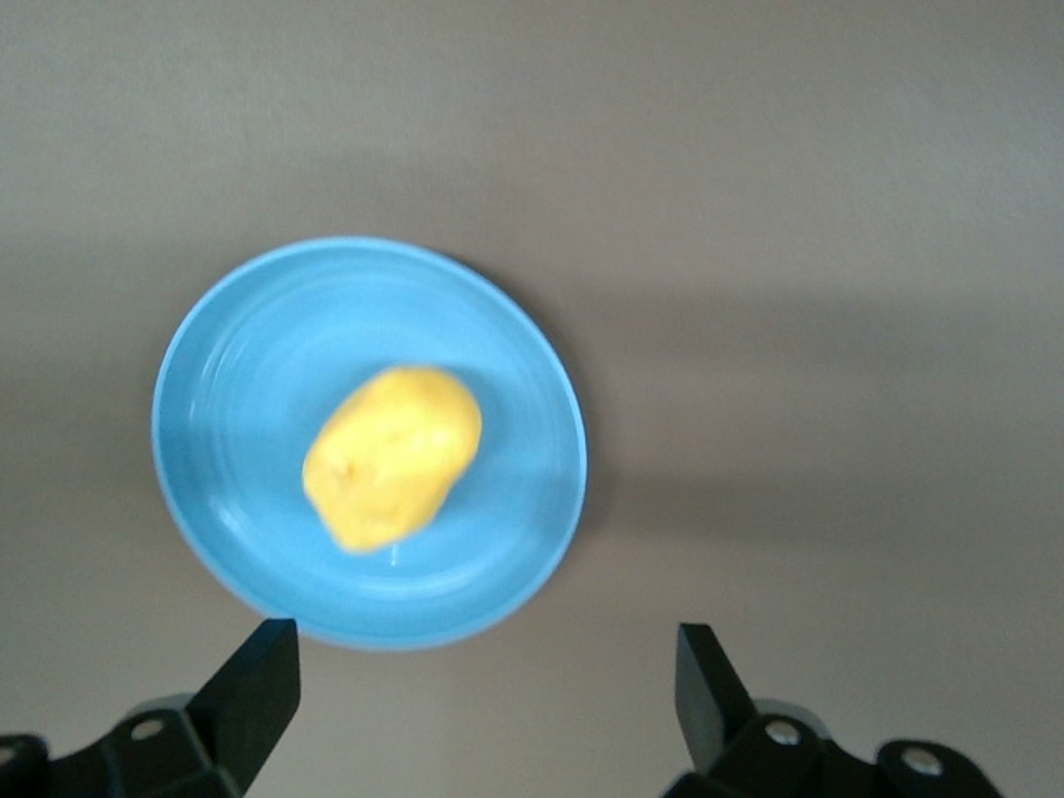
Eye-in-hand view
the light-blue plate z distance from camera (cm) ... 29
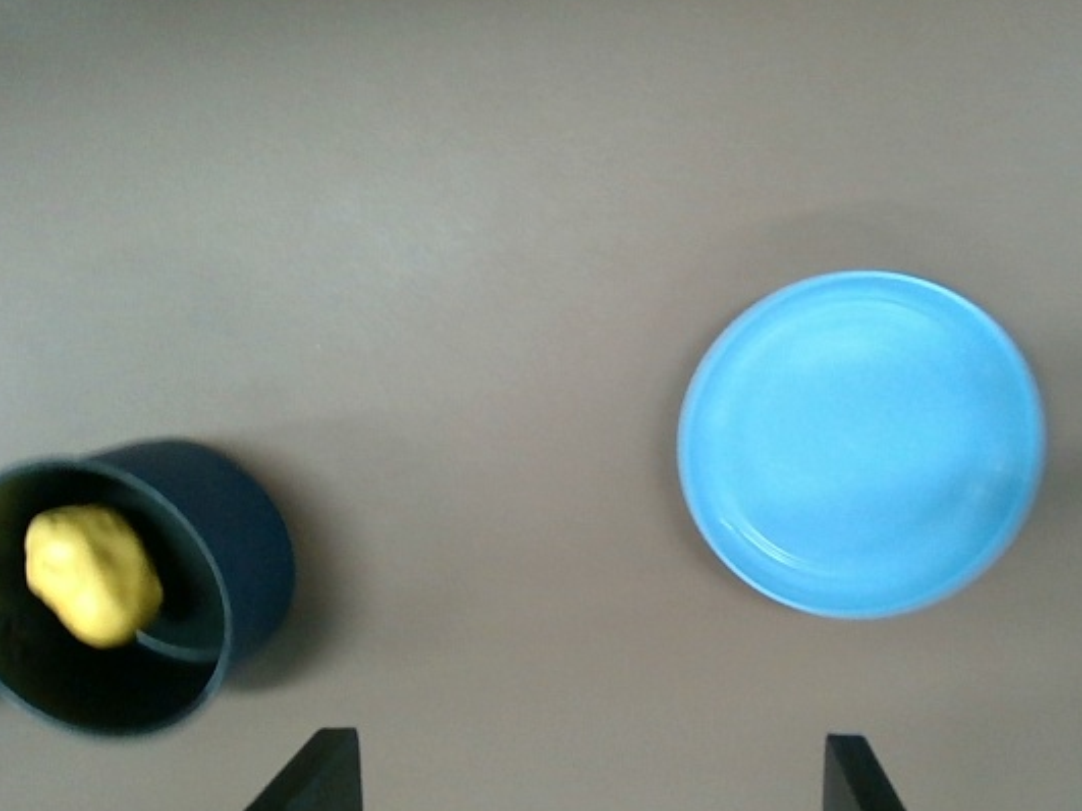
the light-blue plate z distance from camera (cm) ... 46
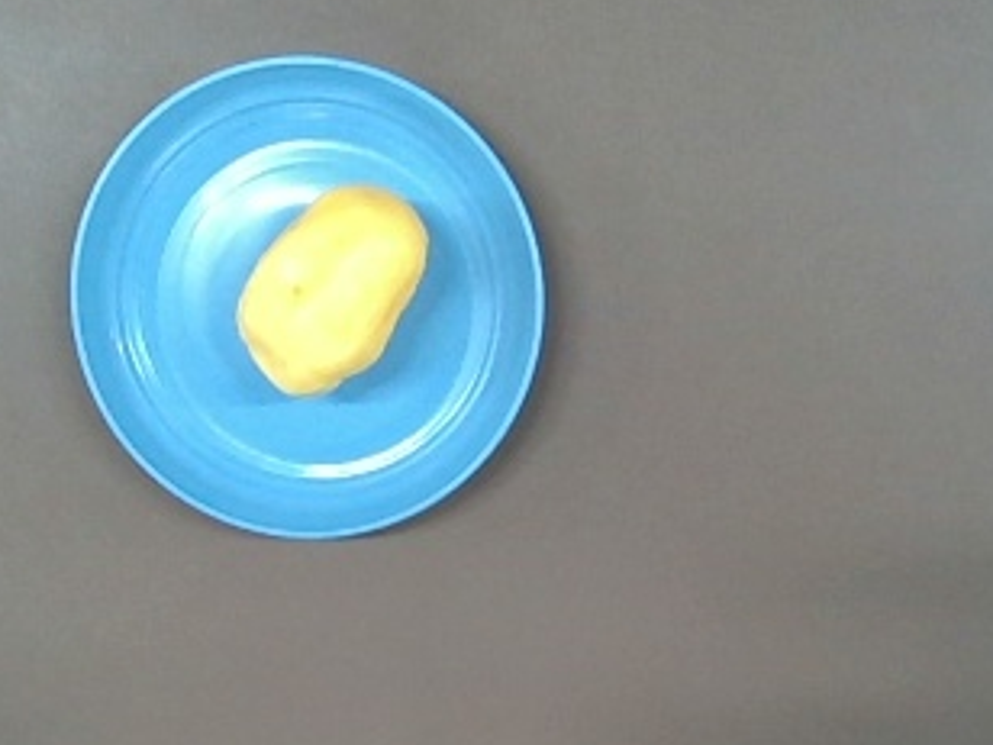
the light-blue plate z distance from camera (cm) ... 53
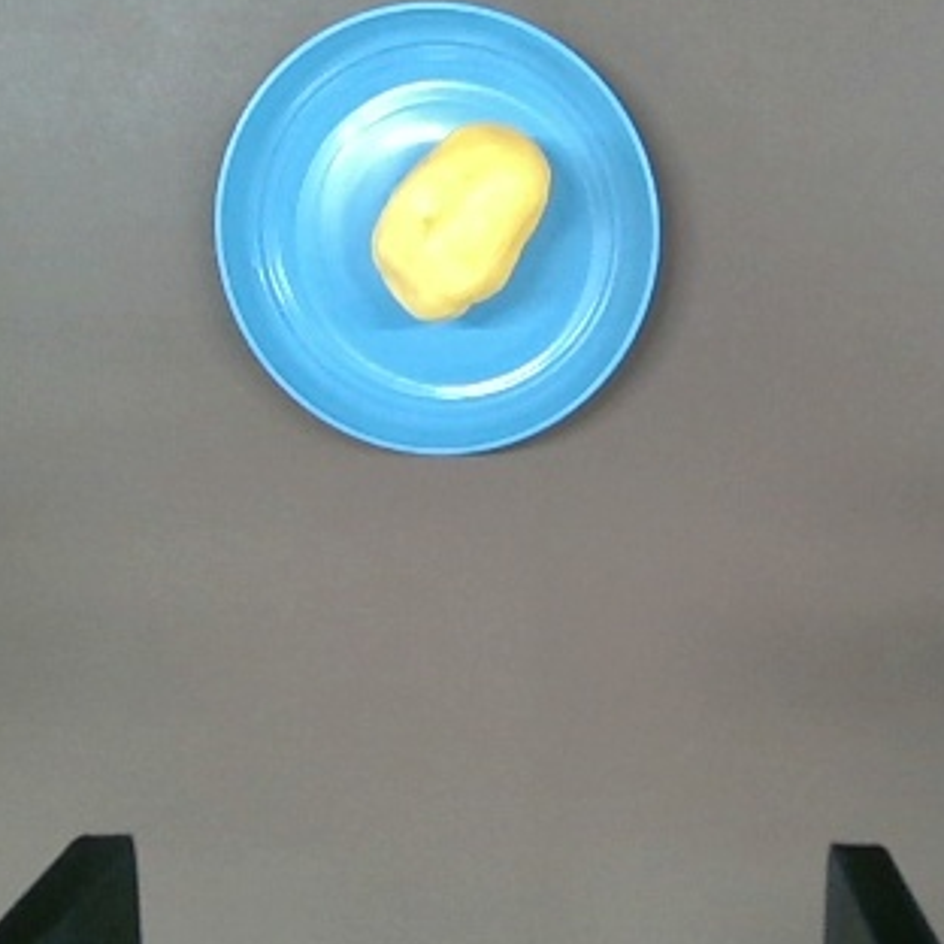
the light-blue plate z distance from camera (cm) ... 52
